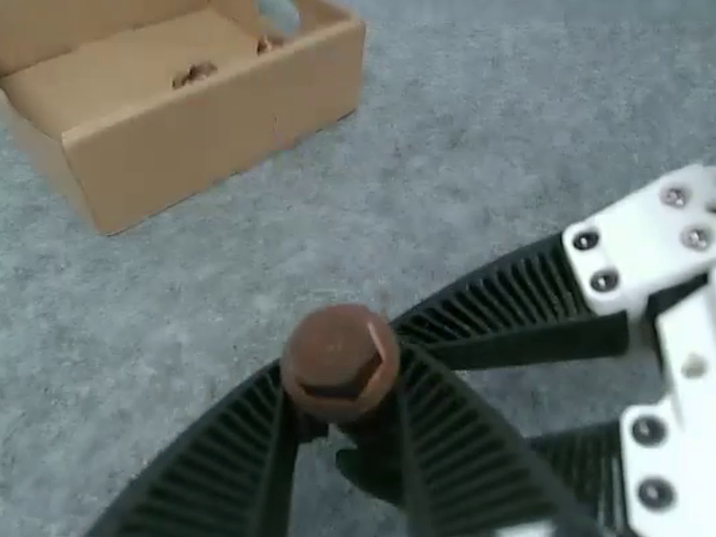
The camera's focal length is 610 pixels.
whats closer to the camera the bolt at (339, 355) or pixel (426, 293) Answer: bolt at (339, 355)
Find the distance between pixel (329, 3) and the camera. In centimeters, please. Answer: 39.4
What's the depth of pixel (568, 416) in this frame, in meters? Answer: 0.263
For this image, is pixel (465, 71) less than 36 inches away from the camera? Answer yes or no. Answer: Yes
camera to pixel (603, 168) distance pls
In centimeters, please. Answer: 36.1
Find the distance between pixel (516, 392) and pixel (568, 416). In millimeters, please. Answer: 24
